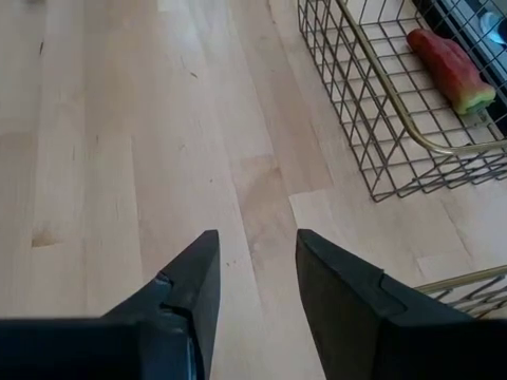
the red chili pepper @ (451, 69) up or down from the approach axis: up
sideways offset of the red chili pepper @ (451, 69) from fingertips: 22.8 centimetres to the right
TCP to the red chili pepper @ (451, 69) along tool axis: 28.2 centimetres
